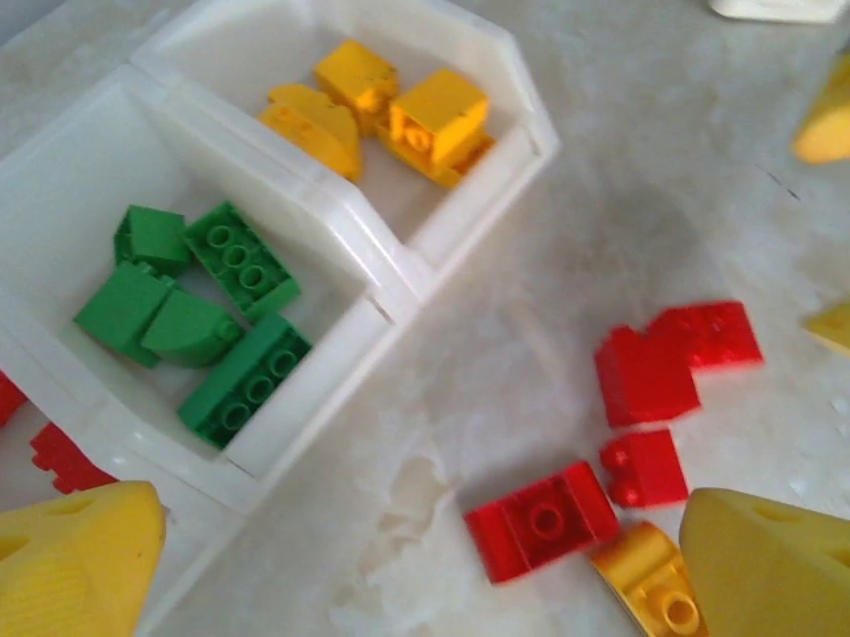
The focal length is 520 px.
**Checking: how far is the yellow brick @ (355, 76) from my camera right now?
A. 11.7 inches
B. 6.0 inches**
A.

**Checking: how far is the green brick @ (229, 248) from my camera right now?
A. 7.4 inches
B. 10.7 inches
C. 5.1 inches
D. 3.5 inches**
B.

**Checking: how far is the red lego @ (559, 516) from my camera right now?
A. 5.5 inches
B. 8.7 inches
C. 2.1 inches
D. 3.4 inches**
B.

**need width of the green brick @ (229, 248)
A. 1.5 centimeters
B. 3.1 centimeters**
B.

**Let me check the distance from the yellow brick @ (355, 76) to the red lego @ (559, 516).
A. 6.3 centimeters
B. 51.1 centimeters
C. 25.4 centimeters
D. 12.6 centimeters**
C.

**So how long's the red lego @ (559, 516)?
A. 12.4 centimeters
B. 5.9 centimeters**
B.

